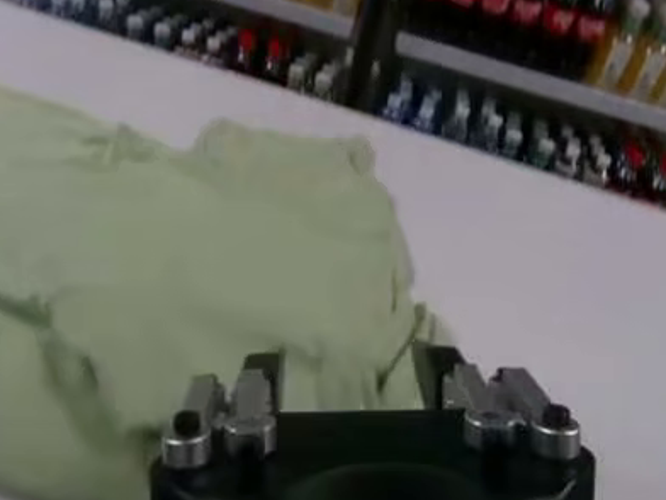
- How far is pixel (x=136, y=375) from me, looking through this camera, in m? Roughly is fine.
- 0.31 meters
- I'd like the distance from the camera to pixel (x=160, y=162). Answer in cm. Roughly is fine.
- 47 centimeters
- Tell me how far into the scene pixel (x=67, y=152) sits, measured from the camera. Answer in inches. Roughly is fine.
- 18 inches
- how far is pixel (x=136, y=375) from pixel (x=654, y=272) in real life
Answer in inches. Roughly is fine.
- 18 inches
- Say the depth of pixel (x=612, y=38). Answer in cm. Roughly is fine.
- 119 centimeters
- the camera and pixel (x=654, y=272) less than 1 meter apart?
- yes
